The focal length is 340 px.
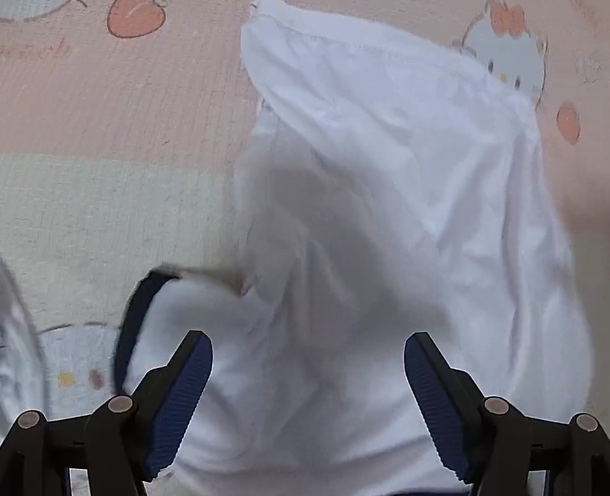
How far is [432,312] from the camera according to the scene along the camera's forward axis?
8.82 inches

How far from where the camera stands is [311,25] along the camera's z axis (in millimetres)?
293

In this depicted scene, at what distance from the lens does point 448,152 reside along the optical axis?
297 mm

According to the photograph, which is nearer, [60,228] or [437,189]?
[60,228]

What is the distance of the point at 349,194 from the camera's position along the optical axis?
0.251 m

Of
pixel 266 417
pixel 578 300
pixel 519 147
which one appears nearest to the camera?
pixel 266 417

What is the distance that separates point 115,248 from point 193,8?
26.0 cm

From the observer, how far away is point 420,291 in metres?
0.229

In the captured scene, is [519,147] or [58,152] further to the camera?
[519,147]

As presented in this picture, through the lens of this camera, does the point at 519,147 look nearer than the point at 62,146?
No

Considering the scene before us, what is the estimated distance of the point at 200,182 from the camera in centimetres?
22.6

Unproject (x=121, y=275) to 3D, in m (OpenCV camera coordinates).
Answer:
(-0.113, 0.017, 0.188)

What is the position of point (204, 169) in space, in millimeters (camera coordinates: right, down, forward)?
(-71, -55, 230)

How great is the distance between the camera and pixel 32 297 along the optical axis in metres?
0.165

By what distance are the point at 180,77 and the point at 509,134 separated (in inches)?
14.35

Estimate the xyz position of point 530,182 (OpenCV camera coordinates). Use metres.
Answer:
(0.254, -0.073, 0.318)

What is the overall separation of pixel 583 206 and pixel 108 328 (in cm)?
52.5

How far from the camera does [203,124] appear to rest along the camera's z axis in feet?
0.802

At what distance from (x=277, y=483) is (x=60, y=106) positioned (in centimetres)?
32.8

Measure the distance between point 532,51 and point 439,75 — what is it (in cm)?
19.3

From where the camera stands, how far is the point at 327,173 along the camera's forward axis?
254 mm

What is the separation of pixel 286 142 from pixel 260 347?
0.156m

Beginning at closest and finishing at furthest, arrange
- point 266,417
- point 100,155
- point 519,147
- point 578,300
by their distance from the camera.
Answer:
point 266,417, point 100,155, point 578,300, point 519,147
